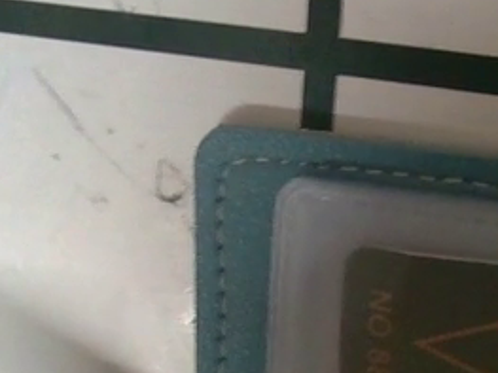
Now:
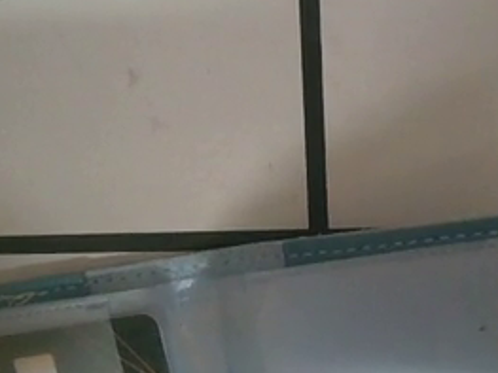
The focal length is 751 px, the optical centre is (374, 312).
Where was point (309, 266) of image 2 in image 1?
out of view
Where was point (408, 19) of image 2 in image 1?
out of view
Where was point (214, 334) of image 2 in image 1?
out of view
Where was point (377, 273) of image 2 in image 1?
out of view
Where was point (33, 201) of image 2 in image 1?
out of view
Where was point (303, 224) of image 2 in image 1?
out of view
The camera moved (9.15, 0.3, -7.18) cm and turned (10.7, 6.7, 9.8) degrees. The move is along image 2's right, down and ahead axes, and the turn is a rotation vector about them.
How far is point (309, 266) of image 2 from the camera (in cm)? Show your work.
Match in image 1: out of view, so can't triangulate
Estimated depth ≈ 15.0 cm
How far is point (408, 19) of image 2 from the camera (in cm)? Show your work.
Match in image 1: out of view, so can't triangulate
Estimated depth ≈ 14.0 cm
